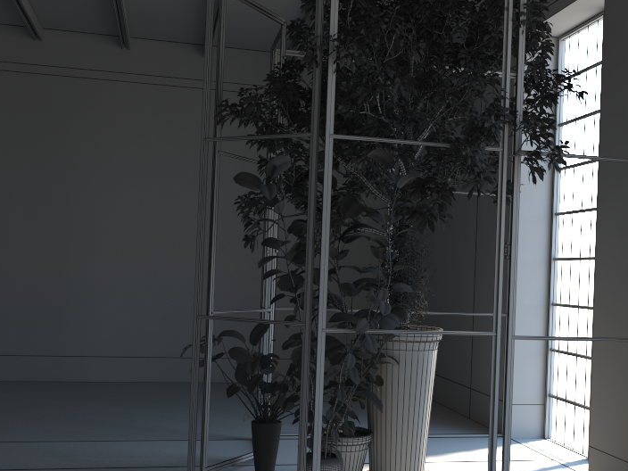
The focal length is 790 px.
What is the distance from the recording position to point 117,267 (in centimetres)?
1002

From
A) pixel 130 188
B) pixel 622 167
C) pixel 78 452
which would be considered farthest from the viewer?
pixel 130 188

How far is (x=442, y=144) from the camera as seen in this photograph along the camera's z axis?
15.4ft

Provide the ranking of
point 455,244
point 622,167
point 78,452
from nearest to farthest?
point 622,167
point 78,452
point 455,244

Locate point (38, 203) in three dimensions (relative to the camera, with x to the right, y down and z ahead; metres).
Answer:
(-3.36, -0.38, 9.87)

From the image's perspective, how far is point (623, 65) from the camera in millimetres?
5316

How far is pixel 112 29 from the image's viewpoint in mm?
9875

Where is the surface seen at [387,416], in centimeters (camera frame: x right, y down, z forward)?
(51, 124, 538)

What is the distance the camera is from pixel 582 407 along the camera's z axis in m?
6.63

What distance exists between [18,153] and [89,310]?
2.09 m

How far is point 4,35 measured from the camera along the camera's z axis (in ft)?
32.4

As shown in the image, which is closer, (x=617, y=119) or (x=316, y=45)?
(x=316, y=45)

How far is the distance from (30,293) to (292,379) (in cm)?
595

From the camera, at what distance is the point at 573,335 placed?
6875 mm

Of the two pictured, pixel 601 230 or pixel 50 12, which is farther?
pixel 50 12

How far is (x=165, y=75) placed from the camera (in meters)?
10.2

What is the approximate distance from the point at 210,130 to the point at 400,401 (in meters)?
5.85

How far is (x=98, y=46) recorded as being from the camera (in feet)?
33.1

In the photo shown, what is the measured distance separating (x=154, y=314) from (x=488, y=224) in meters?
4.47

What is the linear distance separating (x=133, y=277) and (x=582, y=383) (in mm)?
5728

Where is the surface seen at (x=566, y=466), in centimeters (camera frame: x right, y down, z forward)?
(201, 184, 616)

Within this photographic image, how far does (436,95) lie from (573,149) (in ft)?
7.74

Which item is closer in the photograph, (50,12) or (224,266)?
(50,12)
